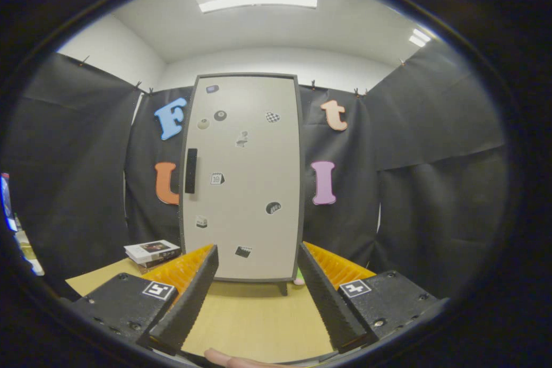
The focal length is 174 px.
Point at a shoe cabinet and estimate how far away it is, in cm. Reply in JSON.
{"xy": [242, 177], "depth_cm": 50.4}
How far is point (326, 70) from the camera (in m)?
1.378
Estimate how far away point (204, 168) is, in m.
0.504
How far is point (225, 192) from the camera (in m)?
0.504
